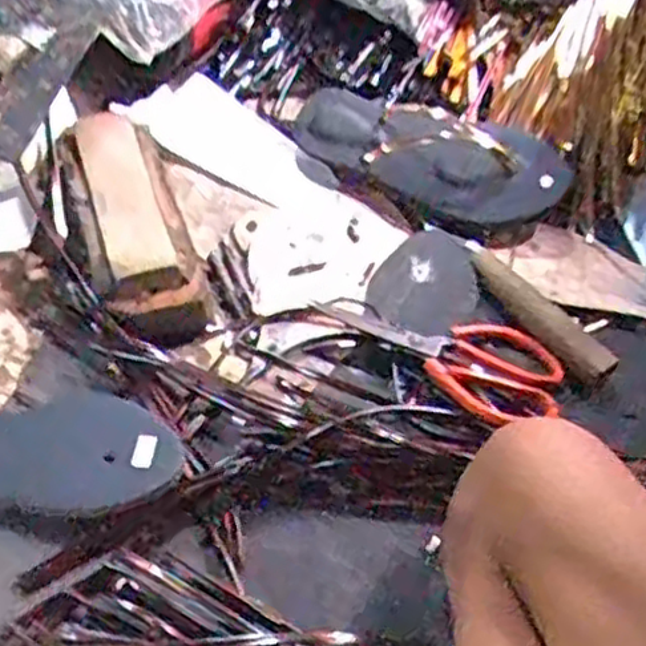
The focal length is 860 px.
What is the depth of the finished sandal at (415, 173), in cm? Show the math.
Edges: (295, 117), (558, 204)
Actual span: about 25.4 cm
Span in pixels = sqrt((558 - 295)^2 + (204 - 117)^2) = 277 px
Depth = focal length * actual span / span in pixels = 860 * 25.4 / 277 = 78.9 cm
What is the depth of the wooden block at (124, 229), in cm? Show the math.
Edges: (80, 119), (176, 346)
Actual span: about 20.6 cm
Span in pixels = sqrt((176 - 80)^2 + (346 - 119)^2) = 246 px
Depth = focal length * actual span / span in pixels = 860 * 20.6 / 246 = 72.0 cm
